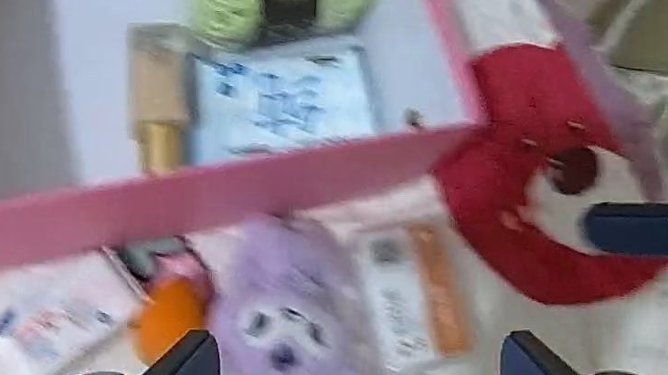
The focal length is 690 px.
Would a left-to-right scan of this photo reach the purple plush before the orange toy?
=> no
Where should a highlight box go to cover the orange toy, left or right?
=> left
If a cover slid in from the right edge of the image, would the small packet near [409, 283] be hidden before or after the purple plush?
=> before
